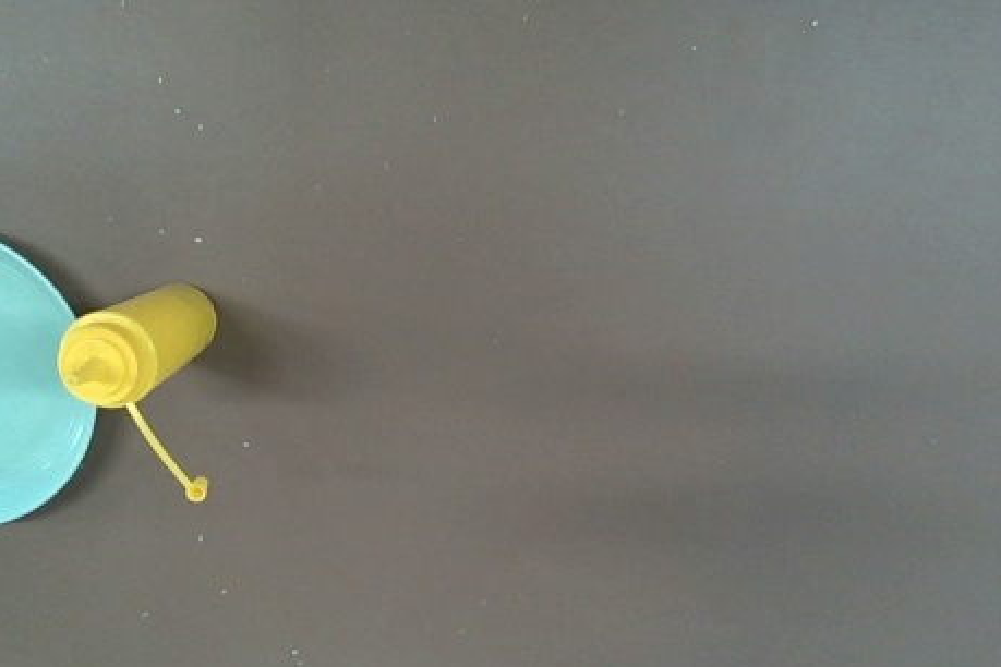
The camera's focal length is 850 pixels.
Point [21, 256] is 1.1 inches above the work surface.
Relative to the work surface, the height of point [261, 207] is 0.0 inches.
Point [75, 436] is 0.8 inches above the work surface.
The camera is 21.2 inches above the work surface.
